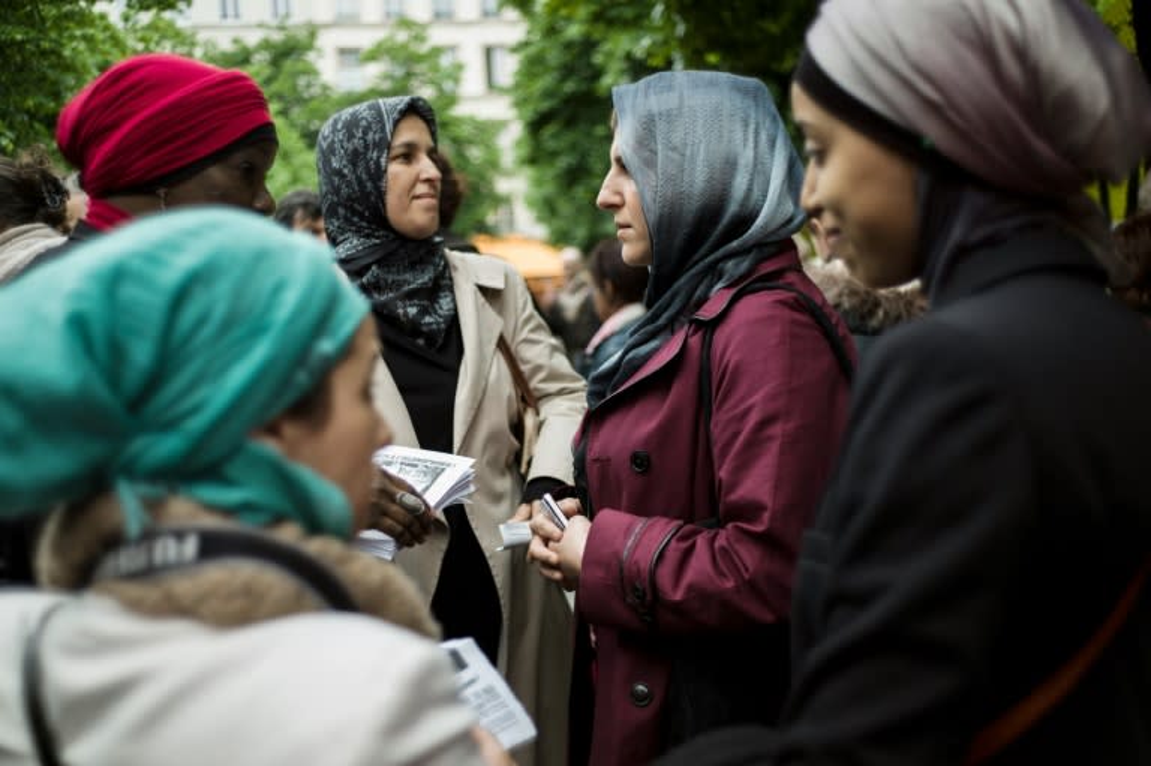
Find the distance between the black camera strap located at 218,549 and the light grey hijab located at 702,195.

3.1 ft

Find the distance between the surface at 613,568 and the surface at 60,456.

2.6 ft

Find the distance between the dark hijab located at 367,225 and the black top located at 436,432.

1.2 ft

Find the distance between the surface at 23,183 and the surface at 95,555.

4.6 ft

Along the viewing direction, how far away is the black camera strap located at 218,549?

4.9 ft

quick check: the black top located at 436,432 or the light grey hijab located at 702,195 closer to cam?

the light grey hijab

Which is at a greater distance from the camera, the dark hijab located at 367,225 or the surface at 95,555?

the dark hijab located at 367,225

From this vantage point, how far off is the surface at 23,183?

9.0 ft

